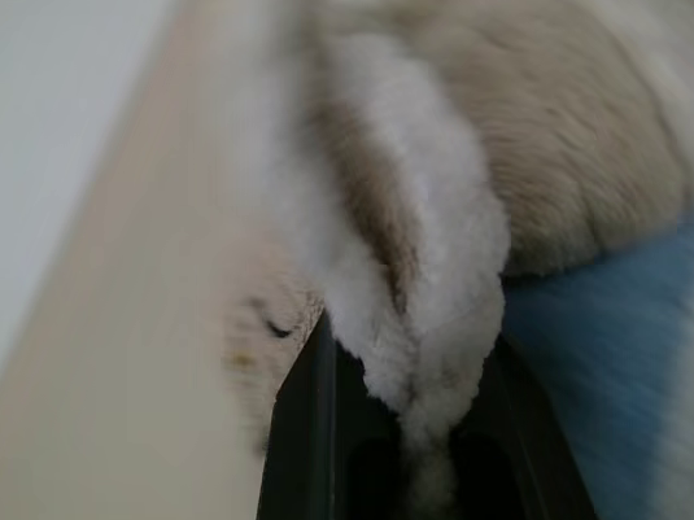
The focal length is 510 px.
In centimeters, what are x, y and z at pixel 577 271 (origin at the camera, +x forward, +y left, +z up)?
(8.3, -3.7, -0.2)

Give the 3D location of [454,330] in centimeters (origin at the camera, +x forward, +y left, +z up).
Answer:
(6.3, -1.3, -0.9)

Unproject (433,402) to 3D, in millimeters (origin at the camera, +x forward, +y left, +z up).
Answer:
(63, -11, -17)

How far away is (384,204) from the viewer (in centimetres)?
6.7

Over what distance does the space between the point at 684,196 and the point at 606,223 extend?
12 mm

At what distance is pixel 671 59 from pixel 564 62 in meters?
0.015

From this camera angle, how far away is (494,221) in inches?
2.69

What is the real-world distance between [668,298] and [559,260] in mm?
18

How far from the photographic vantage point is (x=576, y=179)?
80 millimetres

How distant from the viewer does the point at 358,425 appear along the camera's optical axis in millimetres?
58

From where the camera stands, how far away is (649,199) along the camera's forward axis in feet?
0.259

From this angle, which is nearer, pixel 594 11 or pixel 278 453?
pixel 278 453

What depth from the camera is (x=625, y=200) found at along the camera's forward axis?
0.261 ft

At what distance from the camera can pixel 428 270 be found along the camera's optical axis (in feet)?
0.210

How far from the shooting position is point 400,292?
6.4cm

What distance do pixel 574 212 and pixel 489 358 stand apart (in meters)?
0.031

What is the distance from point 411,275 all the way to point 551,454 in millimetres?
27

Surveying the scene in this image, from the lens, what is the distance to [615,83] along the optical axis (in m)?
0.079
